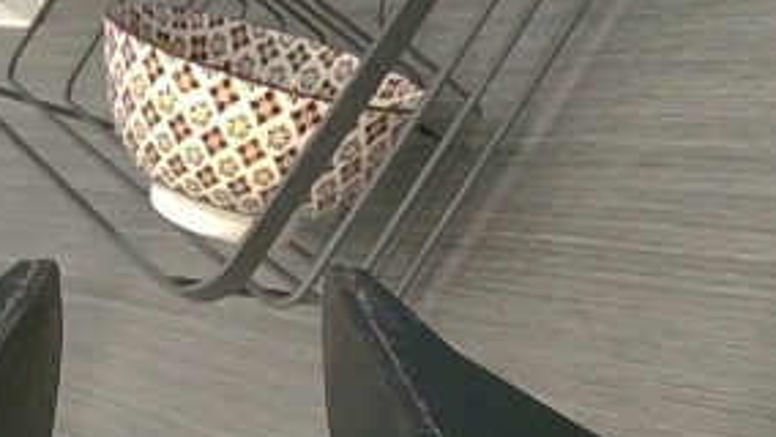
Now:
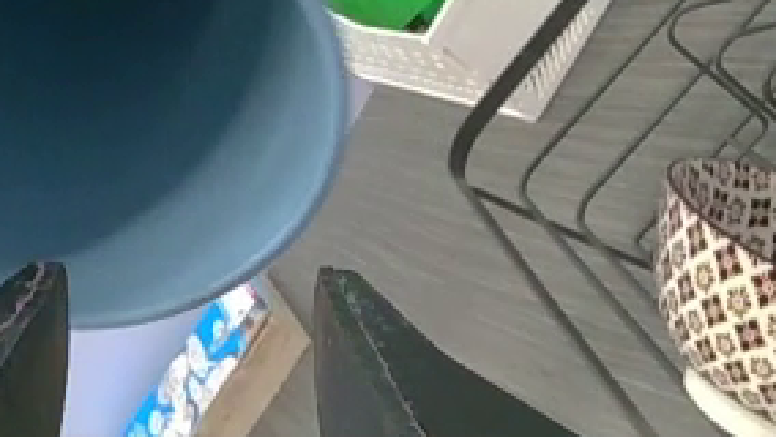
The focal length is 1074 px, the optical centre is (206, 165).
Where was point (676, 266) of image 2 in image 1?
[126, 73]
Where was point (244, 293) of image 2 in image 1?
out of view
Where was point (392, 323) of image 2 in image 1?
on the gripper
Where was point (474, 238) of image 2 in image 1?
out of view
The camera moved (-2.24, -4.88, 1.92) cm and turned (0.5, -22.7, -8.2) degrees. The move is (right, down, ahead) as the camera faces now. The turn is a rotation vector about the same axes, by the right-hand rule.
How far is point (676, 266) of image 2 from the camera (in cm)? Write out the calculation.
Same point in image 1: (126, 73)
Lens distortion: small
Corrected for the turn = (126, 73) rotated by (-0.5, 22.7, 8.2) degrees = (577, 99)
Parallax in y = 99 - 266 = -167 px
Pixels from centre = 99 - 165 = -66 px
Depth = (focal length * move down - pixels from centre * move ahead) / parallax = (1074 * (-4.88) - (-66) * 1.92) / (-167) = (-5241.12 - (-126.72)) / (-167) = -5114.4 / (-167) = 30.6 cm
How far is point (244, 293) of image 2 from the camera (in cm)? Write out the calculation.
Same point in image 1: out of view, so can't triangulate
Depth by eye ~ 77.7 cm
